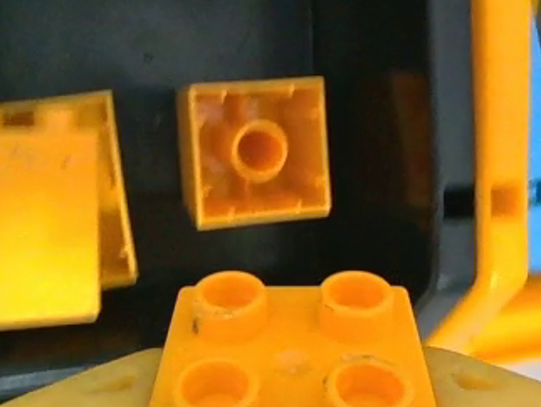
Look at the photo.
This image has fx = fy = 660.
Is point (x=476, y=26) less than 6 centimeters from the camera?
No

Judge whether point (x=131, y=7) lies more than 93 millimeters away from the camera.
Yes

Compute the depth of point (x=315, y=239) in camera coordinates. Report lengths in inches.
Approx. 8.0 inches

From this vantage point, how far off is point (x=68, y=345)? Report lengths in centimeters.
Approx. 15.5 centimeters

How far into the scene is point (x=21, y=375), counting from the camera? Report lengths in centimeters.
Approx. 14.8 centimeters

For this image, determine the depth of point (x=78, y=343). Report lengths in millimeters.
Approx. 156 millimeters

